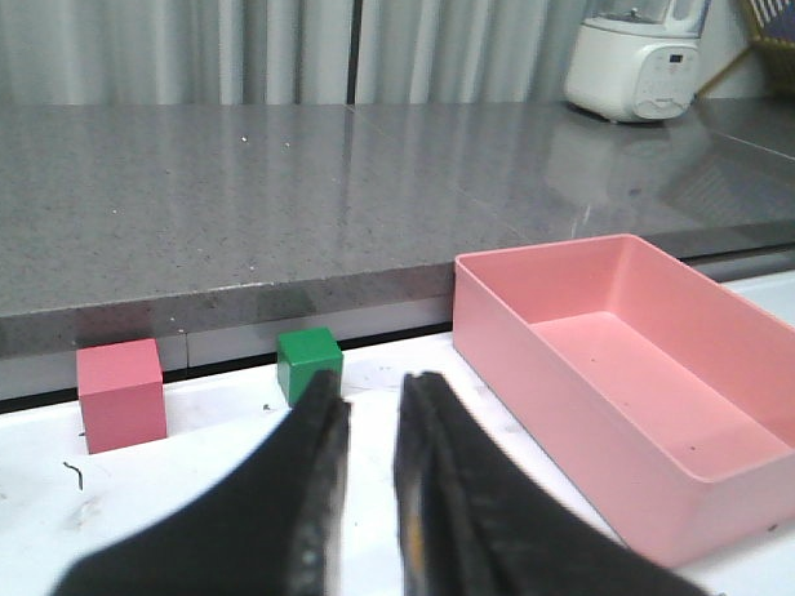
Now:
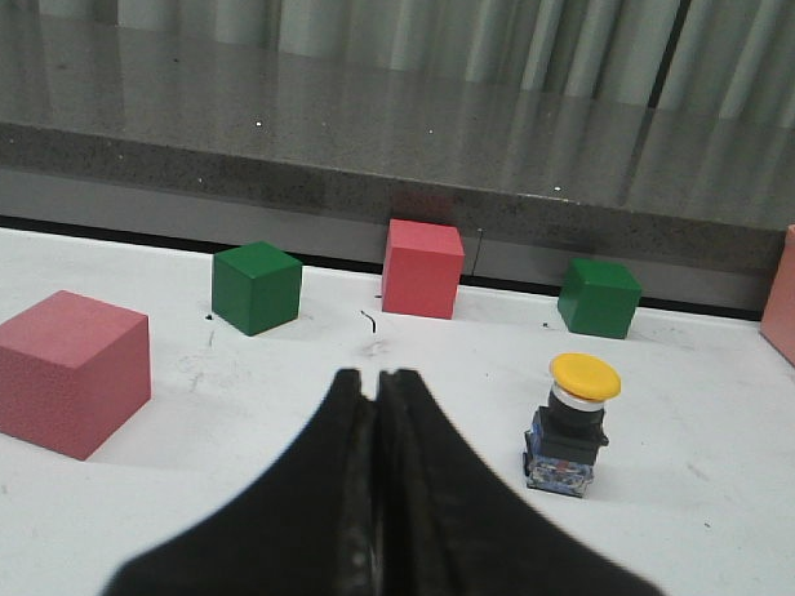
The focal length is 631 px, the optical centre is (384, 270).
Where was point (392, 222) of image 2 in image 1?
[80, 355]
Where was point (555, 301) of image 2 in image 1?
[275, 370]
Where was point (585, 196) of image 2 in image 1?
[278, 270]
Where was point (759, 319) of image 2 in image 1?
[452, 331]
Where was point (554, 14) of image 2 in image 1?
[236, 26]
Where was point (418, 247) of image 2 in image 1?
[110, 384]
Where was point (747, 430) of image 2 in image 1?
hidden
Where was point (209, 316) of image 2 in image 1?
out of view
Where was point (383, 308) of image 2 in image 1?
[90, 450]
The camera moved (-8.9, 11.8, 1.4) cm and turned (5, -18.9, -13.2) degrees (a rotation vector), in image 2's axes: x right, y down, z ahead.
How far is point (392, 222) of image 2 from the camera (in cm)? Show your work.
In image 1: (80, 355)
Lens distortion: small
With the camera's turn undone = (80, 355) rotated by (-5, 18.9, 13.2) degrees = (289, 358)
Parallax in y = 358 − 222 = 136 px
Pixels from centre = 358 − 270 = 88 px
Depth = (focal length × move down − pixels from centre × move ahead) ÷ parallax = (631 × 11.8 − 88 × 1.4) ÷ 136 = (7445.8 − 123.2) ÷ 136 = 7322.6 ÷ 136 = 53.8 cm
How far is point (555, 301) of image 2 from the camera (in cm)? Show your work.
In image 1: (275, 370)
Lens distortion: small
With the camera's turn undone = (275, 370) rotated by (-5, 18.9, 13.2) degrees = (457, 422)
Parallax in y = 422 − 301 = 121 px
Pixels from centre = 422 − 270 = 152 px
Depth = (focal length × move down − pixels from centre × move ahead) ÷ parallax = (631 × 11.8 − 152 × 1.4) ÷ 121 = (7445.8 − 212.8) ÷ 121 = 7233 ÷ 121 = 59.8 cm
